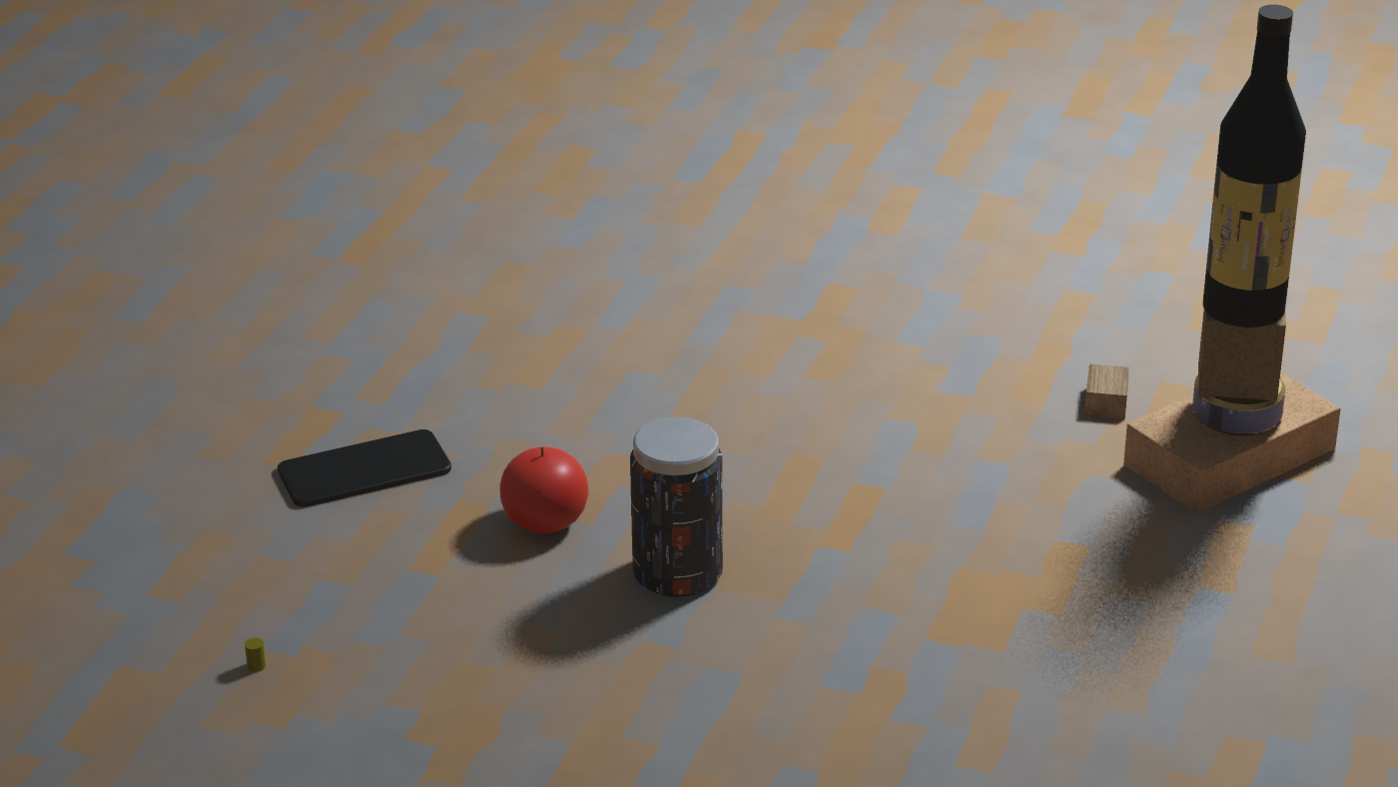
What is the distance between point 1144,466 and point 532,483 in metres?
0.585

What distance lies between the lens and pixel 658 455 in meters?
2.556

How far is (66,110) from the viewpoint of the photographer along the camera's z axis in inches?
135.40

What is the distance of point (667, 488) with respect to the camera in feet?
8.393

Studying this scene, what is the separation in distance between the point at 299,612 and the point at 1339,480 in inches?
38.82

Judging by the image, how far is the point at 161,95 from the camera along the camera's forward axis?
3470mm

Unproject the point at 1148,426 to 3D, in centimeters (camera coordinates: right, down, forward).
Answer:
(42.6, 3.2, 276.7)

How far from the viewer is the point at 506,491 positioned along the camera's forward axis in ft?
8.796

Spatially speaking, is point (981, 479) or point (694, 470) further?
point (981, 479)

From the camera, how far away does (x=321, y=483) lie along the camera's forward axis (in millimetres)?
2769

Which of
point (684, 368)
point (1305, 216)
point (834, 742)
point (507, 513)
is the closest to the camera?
point (834, 742)

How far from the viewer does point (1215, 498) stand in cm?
273.7

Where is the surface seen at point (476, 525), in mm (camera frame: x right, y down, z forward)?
(-207, 123, 2723)

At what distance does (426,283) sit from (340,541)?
471 millimetres

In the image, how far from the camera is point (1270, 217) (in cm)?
262.8

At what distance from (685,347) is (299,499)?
0.458m

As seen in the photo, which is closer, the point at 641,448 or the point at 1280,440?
the point at 641,448
